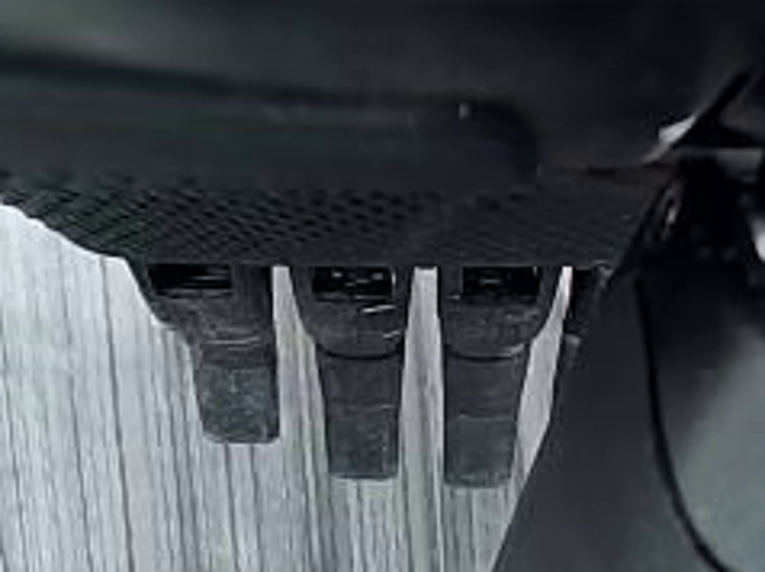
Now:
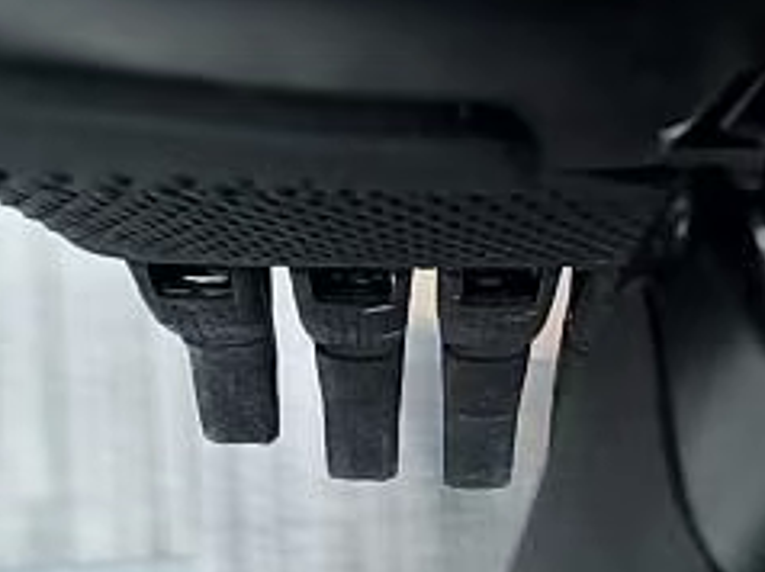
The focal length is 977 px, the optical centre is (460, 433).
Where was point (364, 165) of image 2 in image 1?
on the gripper
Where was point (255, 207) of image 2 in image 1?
on the gripper
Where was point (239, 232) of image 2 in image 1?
on the gripper
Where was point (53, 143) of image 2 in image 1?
on the gripper
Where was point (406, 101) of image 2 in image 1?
on the gripper
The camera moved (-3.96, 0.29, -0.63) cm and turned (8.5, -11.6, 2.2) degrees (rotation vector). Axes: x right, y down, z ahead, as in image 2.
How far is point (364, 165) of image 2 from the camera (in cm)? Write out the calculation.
Match in image 1: it moves with the camera, so can't triangulate
Depth by eye: about 6.4 cm
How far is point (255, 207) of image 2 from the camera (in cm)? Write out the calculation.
Match in image 1: it moves with the camera, so can't triangulate
Depth by eye: about 7.8 cm
